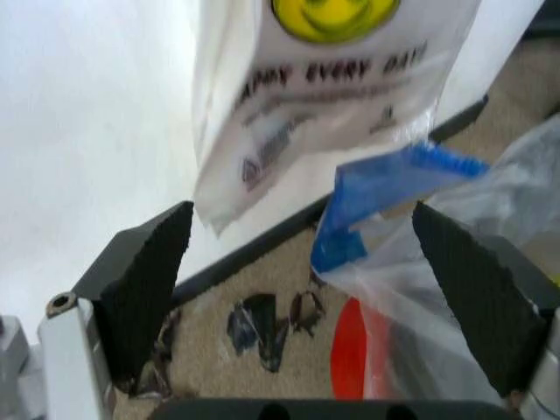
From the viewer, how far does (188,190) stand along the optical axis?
1.065ft

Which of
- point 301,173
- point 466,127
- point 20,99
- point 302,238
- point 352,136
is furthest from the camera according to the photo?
point 466,127

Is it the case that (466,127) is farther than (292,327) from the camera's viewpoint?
Yes

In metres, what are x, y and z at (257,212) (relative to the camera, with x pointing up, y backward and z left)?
(0.000, -0.438, 0.031)

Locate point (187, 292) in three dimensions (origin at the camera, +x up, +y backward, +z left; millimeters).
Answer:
(-102, -477, 152)

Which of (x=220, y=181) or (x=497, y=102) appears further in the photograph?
(x=497, y=102)

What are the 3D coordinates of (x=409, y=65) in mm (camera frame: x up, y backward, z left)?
(120, -306, -143)

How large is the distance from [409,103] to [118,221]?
354 millimetres

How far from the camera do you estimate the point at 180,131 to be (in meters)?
0.272

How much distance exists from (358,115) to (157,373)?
0.416m

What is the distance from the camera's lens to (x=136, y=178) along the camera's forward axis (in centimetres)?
28.1

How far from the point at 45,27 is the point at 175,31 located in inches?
3.10

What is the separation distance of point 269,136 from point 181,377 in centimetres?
32.7

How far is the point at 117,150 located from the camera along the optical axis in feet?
0.825

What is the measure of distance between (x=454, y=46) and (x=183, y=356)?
19.57 inches

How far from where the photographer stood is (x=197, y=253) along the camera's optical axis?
0.422 meters

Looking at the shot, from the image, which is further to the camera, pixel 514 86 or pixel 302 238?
pixel 514 86

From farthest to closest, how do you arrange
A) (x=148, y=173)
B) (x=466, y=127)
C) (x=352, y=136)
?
(x=466, y=127) > (x=352, y=136) > (x=148, y=173)

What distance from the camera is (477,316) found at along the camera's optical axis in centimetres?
9.0

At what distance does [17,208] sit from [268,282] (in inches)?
14.11

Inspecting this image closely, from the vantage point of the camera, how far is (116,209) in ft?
0.957

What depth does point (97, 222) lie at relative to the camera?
28.9cm

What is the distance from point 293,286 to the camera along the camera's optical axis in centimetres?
51.6
